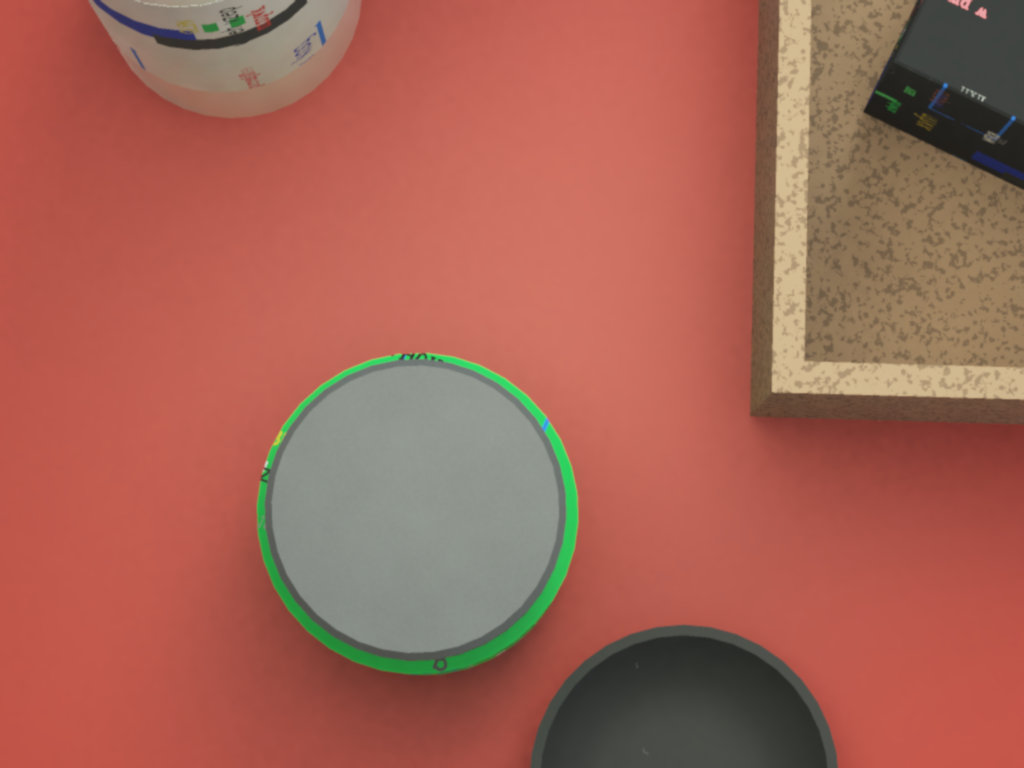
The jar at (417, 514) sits 0.806 m from the camera.
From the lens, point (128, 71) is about 0.913 m away.
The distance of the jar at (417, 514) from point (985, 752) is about 0.197 m.
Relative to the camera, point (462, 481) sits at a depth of 0.807 m.
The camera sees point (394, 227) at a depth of 0.909 m.
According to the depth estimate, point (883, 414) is 0.885 m from the camera.
